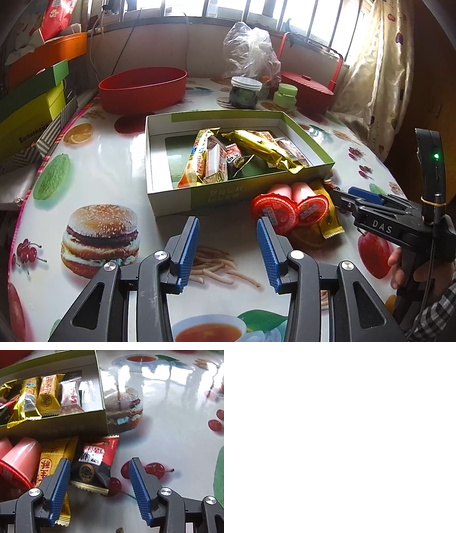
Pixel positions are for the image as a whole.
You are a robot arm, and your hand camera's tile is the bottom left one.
camera-to-surface at column 78, row 361 distance ... 228 millimeters
the snack-filled box at column 48, row 426 distance to camera ... 139 millimeters
the table at column 175, row 405 distance to camera ... 179 millimeters
